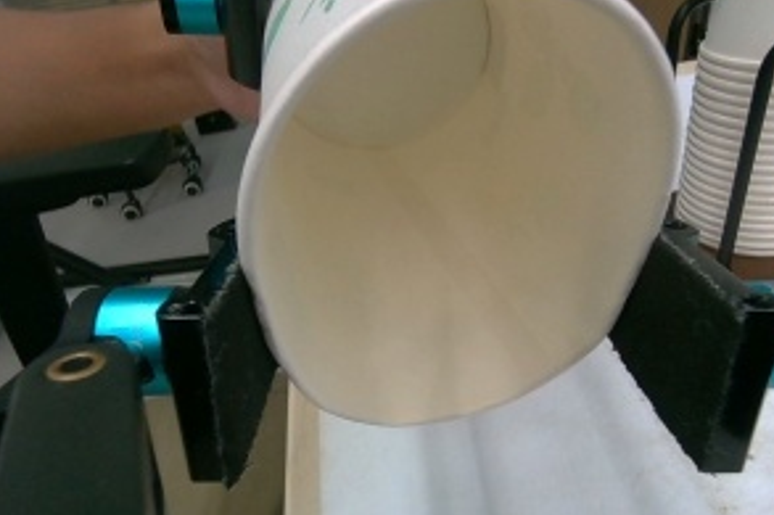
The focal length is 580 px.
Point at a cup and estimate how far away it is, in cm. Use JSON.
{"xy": [460, 170], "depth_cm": 13.6}
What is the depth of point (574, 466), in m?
0.225
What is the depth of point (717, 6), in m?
0.264
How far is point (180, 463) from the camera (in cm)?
36.8
